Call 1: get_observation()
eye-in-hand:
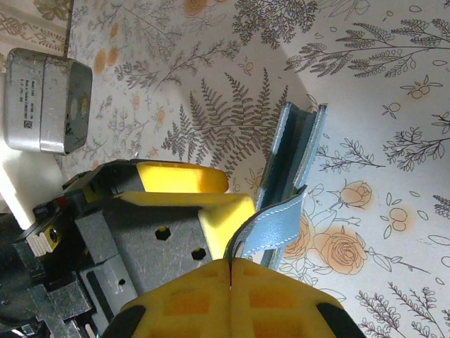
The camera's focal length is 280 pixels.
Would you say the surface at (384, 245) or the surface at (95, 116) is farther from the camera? the surface at (95, 116)
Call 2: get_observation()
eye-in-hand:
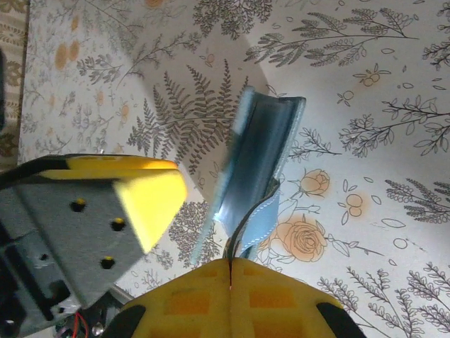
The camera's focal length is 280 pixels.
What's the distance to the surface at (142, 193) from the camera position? approx. 11.8 centimetres
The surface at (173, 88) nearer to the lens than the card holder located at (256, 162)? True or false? false
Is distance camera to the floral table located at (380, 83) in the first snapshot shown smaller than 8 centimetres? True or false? false
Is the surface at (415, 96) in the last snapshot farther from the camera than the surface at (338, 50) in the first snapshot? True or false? false
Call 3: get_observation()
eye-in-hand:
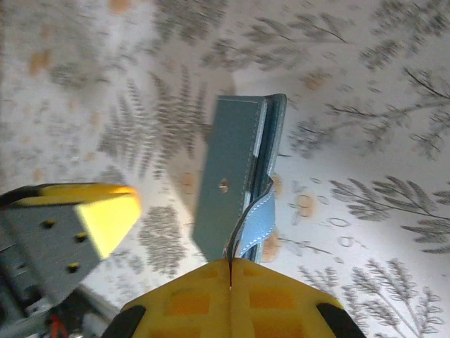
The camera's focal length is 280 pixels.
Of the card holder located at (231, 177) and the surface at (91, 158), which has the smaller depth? the card holder located at (231, 177)
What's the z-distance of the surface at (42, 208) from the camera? approx. 14.2 centimetres
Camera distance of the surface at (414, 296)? approx. 13.6 centimetres
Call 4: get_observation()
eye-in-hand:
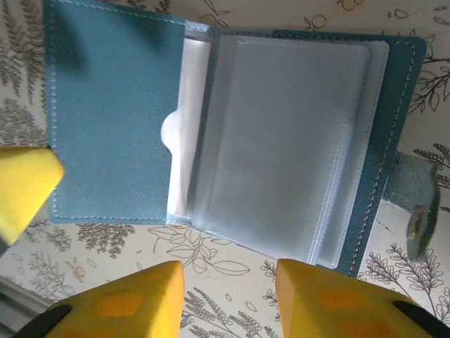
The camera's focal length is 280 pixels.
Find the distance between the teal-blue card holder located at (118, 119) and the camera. approx. 12.9 centimetres
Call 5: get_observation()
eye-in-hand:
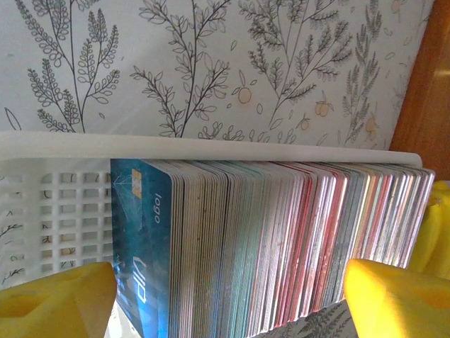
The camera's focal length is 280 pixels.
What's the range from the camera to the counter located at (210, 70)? approx. 14.6 centimetres
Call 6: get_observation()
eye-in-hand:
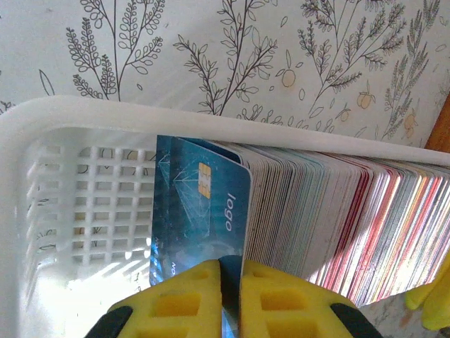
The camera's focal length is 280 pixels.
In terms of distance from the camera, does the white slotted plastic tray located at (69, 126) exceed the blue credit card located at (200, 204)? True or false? false
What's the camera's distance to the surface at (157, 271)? approx. 13.4 centimetres
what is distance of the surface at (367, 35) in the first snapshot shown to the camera approx. 17.6 centimetres
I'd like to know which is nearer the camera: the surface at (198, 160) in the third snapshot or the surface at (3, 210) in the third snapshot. the surface at (3, 210) in the third snapshot
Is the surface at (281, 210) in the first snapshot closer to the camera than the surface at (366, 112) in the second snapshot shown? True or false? true
